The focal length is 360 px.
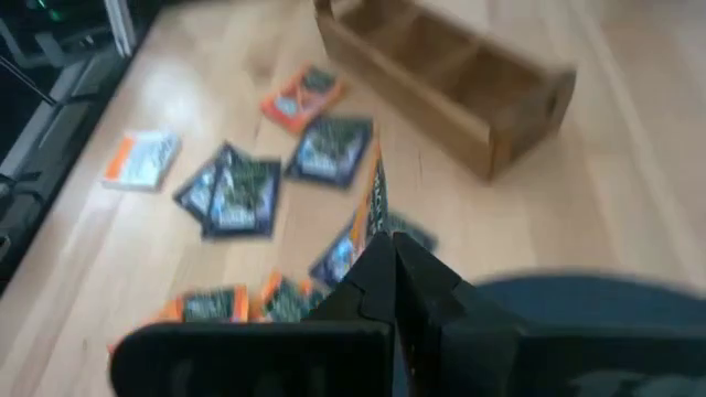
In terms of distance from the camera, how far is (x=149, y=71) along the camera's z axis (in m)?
0.48

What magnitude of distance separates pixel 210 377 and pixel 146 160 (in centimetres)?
40.0

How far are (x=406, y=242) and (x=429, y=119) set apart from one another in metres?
0.21

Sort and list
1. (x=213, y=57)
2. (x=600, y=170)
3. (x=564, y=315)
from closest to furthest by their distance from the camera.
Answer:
1. (x=564, y=315)
2. (x=600, y=170)
3. (x=213, y=57)

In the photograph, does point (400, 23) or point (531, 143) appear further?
point (400, 23)

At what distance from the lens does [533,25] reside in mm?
348

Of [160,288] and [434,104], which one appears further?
[160,288]

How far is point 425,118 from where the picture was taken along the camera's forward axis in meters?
0.29

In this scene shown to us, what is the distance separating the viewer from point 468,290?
72 mm

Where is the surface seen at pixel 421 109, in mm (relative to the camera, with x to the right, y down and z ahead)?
(58, -73, 291)

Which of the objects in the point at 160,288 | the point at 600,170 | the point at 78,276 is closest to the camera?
the point at 600,170

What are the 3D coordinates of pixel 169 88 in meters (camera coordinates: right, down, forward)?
(-0.224, -0.138, 0.444)

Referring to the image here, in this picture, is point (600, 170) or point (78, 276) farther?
point (78, 276)

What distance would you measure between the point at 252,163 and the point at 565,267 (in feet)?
0.88

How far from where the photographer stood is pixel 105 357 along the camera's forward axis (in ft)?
0.91

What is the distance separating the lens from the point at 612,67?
0.30m

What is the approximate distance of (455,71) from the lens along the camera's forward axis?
0.29 metres

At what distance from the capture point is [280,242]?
29.3cm

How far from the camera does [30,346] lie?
0.30 meters

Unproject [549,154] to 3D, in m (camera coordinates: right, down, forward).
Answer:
(0.154, -0.035, 0.274)

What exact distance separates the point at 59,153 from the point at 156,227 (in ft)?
0.67

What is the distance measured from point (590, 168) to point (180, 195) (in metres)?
0.35

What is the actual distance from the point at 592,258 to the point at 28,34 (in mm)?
846
